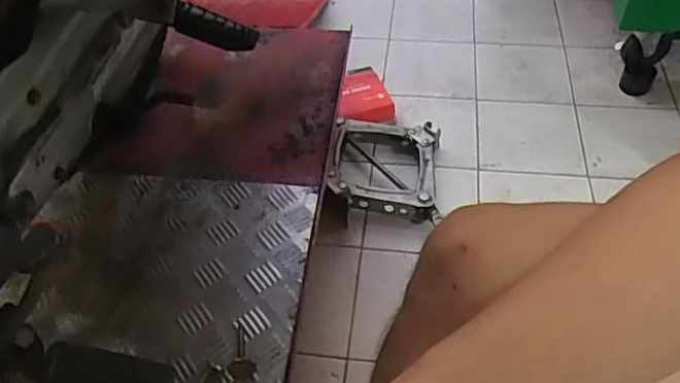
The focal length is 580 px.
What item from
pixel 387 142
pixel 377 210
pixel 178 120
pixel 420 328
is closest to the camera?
pixel 420 328

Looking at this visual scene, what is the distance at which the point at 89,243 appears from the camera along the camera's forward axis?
737 millimetres

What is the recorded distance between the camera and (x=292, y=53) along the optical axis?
0.97 metres

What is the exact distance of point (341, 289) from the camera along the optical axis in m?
0.93

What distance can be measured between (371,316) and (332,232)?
162mm

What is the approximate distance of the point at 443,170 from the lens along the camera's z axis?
1065 millimetres

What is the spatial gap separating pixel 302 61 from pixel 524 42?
0.60 m

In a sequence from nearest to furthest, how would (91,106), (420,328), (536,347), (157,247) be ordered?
(536,347) → (420,328) → (91,106) → (157,247)

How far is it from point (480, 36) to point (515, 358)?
117.2cm

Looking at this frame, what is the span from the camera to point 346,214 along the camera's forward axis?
985 millimetres

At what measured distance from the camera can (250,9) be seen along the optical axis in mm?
1454

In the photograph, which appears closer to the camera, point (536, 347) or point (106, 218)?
point (536, 347)

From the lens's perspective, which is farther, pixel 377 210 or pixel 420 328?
pixel 377 210

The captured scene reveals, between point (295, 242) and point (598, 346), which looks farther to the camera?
point (295, 242)

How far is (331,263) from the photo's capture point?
953 mm

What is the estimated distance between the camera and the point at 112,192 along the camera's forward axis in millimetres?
821

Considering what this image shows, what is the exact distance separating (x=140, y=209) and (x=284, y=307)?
25.7 cm

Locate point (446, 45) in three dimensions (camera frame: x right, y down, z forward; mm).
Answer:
(243, -333, 1327)

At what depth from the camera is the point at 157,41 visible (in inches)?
33.55

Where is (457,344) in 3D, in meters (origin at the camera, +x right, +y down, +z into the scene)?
(0.052, 0.067, 0.255)

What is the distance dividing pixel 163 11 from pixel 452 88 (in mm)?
789

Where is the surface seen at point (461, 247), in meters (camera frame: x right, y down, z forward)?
(0.075, 0.035, 0.361)

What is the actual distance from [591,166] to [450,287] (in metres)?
0.82
